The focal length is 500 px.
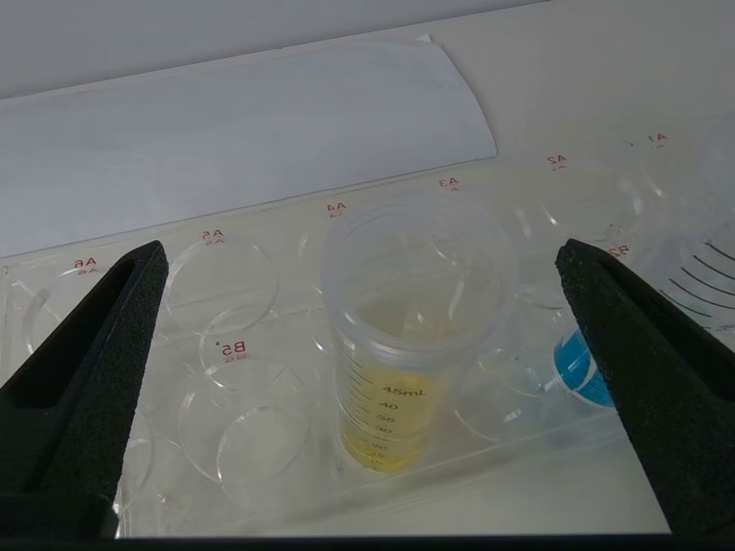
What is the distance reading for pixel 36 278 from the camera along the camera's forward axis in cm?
20.8

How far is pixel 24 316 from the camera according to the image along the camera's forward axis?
200mm

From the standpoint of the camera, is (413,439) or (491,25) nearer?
(413,439)

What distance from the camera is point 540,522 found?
0.576ft

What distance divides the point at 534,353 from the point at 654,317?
10.6cm

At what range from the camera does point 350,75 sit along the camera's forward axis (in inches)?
11.10

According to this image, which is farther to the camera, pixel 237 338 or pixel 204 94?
pixel 204 94

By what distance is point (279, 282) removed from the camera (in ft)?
0.697

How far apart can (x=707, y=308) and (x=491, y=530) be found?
10.5 centimetres

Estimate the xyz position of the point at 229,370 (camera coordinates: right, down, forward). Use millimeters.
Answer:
(-54, 37, 190)

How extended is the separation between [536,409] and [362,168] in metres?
0.135

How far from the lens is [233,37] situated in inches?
11.17

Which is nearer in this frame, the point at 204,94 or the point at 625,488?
the point at 625,488

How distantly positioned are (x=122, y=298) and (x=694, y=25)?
38.3cm

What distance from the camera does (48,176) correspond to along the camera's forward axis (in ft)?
0.762

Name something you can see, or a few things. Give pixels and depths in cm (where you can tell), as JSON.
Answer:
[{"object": "yellow tube", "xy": [392, 374], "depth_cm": 8.4}, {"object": "rack", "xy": [66, 301]}]

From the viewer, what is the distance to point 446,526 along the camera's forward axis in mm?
173

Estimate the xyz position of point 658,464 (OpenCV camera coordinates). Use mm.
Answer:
(49, 32, 88)
